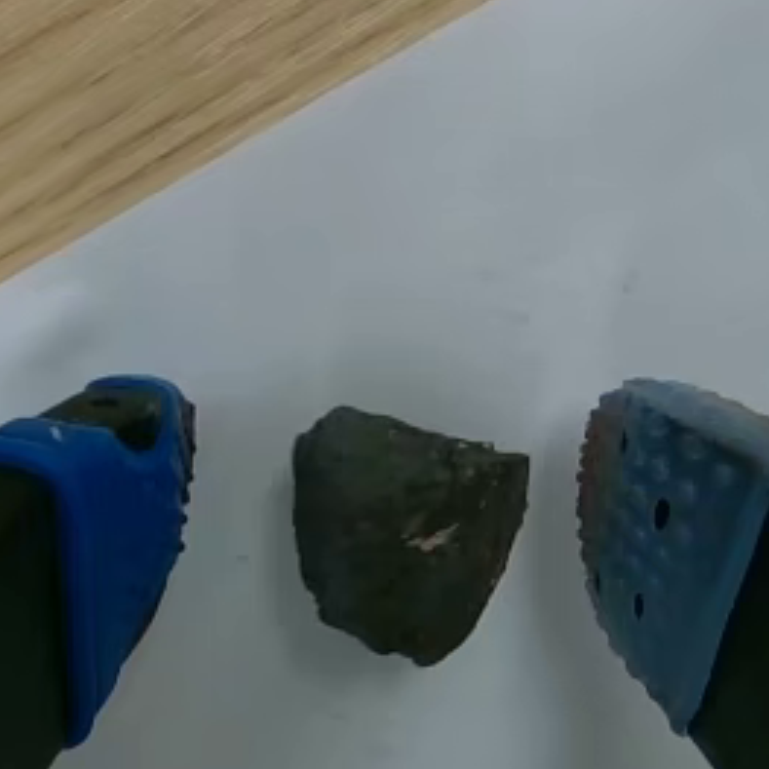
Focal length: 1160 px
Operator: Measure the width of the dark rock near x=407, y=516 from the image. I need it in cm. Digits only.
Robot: 2.2
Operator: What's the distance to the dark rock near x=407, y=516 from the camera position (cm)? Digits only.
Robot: 10.9
